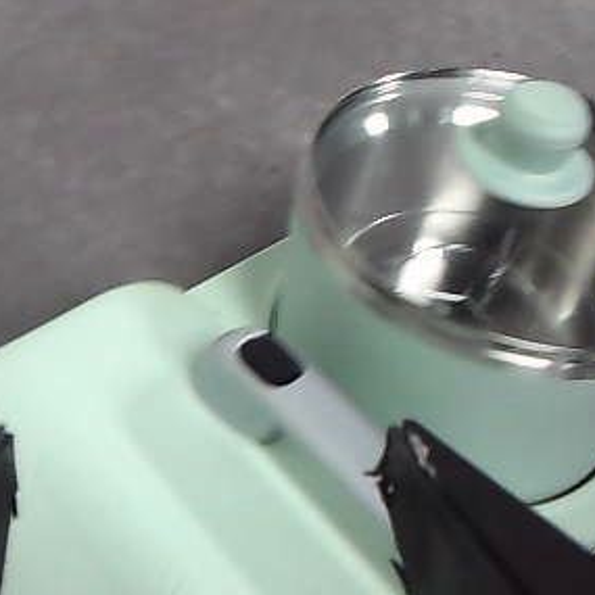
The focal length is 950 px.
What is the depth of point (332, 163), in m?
0.39
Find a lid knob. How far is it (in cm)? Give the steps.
Position in the image: (525, 155)
Opposite edges: (458, 150), (583, 141)
Span in pixels = sqrt((583 - 458)**2 + (150 - 141)**2) = 125 px
True span ~ 4.4 cm
Distance = focal length * true span / span in pixels = 950 * 4.4 / 125 = 33.4 cm
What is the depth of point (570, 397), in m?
0.31
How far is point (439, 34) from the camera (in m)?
0.71
